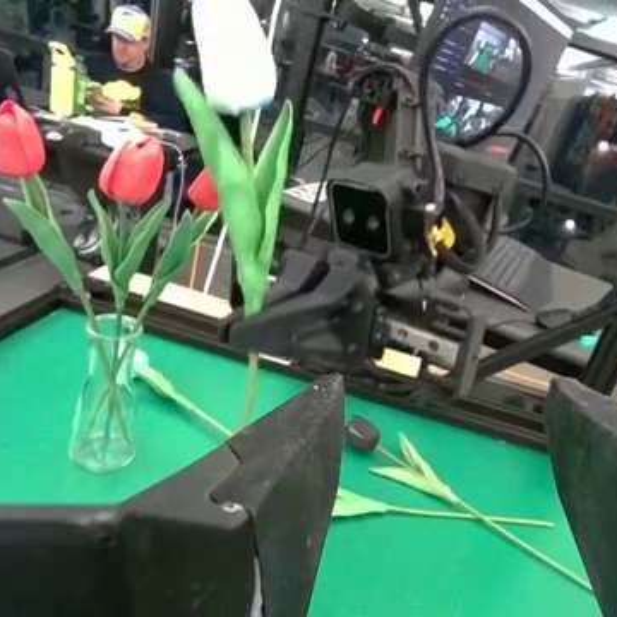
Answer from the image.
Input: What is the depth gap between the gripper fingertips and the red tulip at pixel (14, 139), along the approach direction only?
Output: 27.2cm along the approach axis.
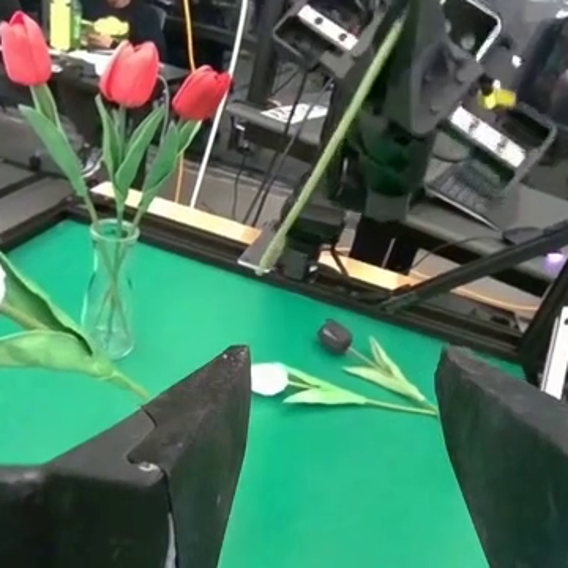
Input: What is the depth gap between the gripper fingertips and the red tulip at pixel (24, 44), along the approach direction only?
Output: 28.6cm along the approach axis.
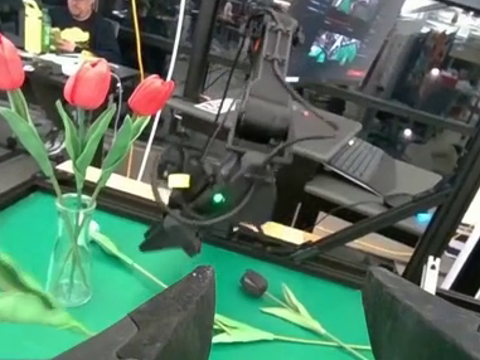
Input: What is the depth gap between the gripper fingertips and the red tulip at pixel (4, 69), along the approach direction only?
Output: 28.3cm along the approach axis.
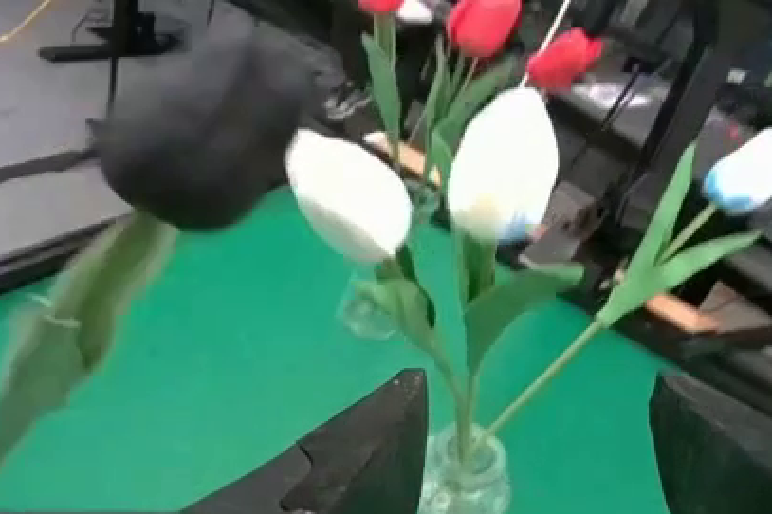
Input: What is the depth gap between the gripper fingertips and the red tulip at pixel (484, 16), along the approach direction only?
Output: 32.1cm along the approach axis.
